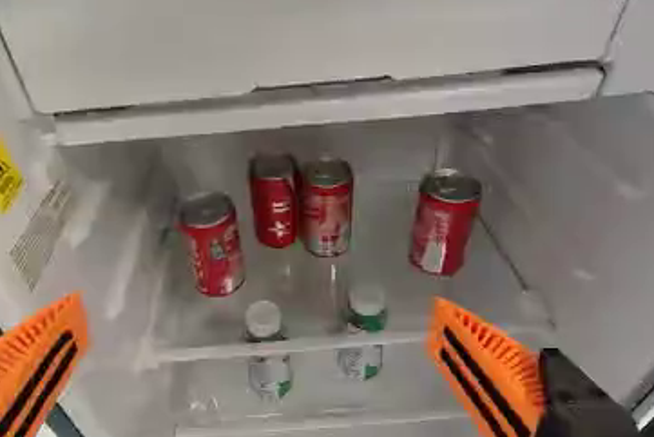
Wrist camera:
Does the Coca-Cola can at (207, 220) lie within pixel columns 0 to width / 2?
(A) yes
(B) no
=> (A) yes
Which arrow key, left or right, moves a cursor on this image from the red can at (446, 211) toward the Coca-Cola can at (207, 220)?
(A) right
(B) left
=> (B) left
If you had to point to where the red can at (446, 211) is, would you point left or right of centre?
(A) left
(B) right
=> (B) right
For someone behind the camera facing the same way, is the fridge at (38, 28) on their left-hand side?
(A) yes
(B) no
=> (A) yes
